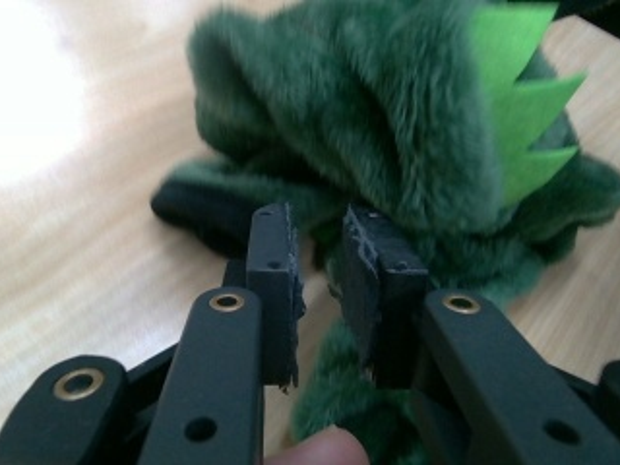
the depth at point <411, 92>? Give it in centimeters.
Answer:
I'd estimate 9.6 cm.
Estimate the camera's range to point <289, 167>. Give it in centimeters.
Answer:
The depth is 13.6 cm.
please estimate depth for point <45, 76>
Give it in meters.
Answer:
It's about 0.177 m away.
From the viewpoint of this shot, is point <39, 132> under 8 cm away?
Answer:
no
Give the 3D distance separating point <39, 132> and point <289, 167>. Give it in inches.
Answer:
Best guess: 4.1 in.
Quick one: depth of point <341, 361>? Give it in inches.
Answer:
Its depth is about 4.8 in.
